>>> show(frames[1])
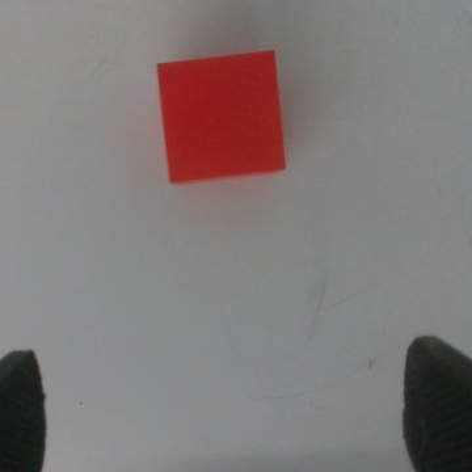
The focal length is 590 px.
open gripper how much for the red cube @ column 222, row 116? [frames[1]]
about 4.8 cm
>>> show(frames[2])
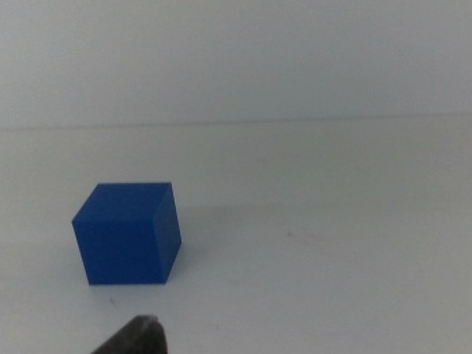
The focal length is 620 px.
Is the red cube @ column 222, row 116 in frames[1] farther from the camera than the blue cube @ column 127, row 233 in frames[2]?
nope
